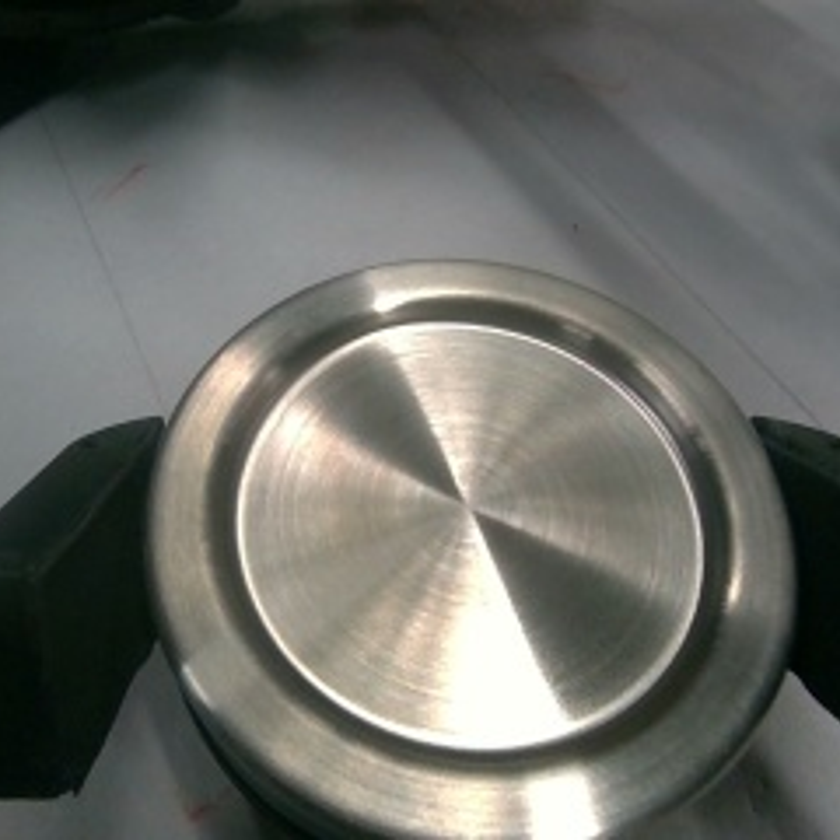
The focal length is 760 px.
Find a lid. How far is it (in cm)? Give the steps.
Location: (470, 554)
Edges: (152, 549), (789, 549)
Apparent size = 789 - 152 = 637 px
True size: about 6.5 cm
Distance from the camera = focal length * true size / apparent size = 760 * 6.5 / 637 = 7.8 cm
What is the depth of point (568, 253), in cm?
14.1
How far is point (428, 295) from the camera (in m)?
0.091
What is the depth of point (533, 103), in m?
0.164
